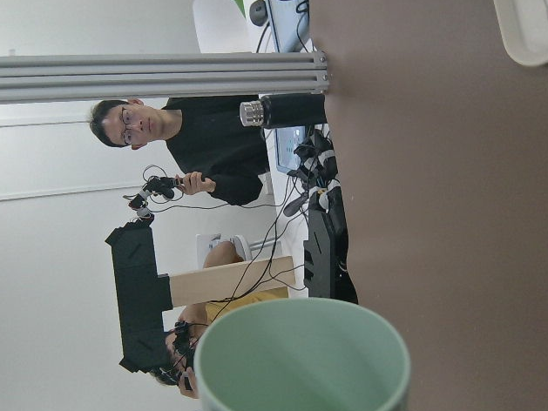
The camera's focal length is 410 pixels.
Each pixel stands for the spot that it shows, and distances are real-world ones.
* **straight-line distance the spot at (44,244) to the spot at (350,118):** 7 ft
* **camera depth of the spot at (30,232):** 7 ft
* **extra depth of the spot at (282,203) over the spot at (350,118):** 2 ft
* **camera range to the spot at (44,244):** 7 ft
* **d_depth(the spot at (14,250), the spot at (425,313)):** 5 ft
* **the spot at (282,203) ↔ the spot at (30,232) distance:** 5 ft
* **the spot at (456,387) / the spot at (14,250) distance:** 8 ft
